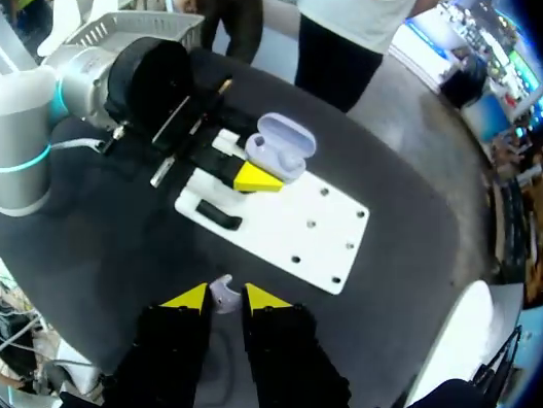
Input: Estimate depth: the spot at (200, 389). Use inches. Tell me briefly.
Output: In camera coordinates, the spot at (200, 389) has a depth of 9.6 inches.
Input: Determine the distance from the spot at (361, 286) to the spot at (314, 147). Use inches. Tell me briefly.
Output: The Euclidean distance from the spot at (361, 286) to the spot at (314, 147) measures 11.4 inches.
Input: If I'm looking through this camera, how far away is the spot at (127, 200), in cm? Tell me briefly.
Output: The depth of the spot at (127, 200) is 28.7 centimeters.
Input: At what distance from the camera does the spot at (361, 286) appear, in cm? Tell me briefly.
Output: Along the camera's viewing axis, the spot at (361, 286) is 34.5 centimeters out.
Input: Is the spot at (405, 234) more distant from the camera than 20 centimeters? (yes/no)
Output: yes
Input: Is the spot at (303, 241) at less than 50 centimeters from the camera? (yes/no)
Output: yes
